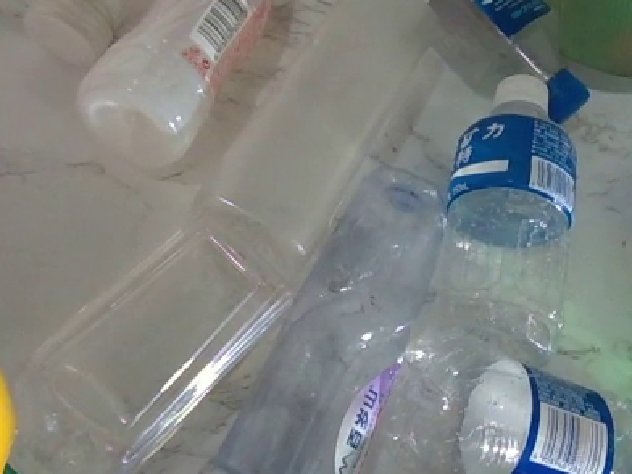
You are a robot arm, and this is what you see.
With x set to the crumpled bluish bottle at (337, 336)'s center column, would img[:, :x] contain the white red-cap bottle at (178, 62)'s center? Yes.
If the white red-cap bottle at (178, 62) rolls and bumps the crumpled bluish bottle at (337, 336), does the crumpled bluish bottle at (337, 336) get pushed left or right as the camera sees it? Right.
